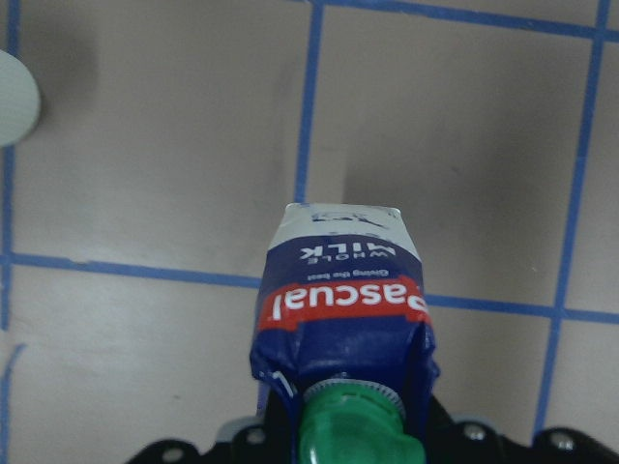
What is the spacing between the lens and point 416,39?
1.216 ft

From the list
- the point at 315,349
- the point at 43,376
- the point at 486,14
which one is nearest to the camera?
the point at 315,349

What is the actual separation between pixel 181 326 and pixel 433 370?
30.7cm

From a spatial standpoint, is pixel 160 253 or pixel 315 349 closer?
pixel 315 349

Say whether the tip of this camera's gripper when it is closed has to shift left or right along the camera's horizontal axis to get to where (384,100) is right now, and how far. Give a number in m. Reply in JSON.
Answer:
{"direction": "right", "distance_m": 0.047}

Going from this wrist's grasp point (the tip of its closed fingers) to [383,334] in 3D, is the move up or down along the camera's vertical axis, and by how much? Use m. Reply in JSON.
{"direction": "up", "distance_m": 0.029}

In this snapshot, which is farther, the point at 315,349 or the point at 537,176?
the point at 537,176

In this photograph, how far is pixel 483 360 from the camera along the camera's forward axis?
40.5cm

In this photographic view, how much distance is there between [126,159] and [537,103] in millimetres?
351

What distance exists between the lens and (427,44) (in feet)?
1.219

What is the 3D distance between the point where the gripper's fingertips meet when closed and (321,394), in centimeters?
3.7

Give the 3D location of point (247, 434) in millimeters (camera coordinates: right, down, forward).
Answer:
(-17, 51, 111)

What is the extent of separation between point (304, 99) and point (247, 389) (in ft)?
0.851

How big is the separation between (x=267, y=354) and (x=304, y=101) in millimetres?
283

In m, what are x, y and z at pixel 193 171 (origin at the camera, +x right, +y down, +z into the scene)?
(-0.103, -0.049, 0.378)

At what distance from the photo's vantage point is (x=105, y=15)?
0.361 meters

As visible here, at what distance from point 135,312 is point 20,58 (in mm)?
231

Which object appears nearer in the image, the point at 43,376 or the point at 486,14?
the point at 486,14

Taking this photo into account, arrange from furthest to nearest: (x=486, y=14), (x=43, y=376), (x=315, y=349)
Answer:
(x=43, y=376)
(x=486, y=14)
(x=315, y=349)

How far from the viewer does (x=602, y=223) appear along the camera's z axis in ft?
1.292

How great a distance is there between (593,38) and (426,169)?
0.585ft

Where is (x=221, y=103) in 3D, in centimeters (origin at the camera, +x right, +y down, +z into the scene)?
(-7.8, -10.4, 37.2)

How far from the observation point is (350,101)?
37.5cm

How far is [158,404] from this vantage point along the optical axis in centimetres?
40.0

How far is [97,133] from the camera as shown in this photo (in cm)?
37.2

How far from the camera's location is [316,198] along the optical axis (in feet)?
1.259

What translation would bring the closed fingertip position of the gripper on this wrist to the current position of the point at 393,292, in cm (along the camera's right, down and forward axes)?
(1.4, -4.0, -1.9)
